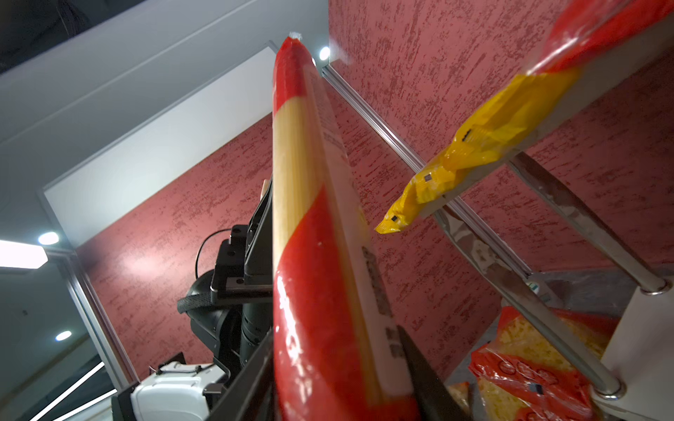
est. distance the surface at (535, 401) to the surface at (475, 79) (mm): 527
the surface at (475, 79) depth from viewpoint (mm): 499
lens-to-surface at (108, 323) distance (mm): 666
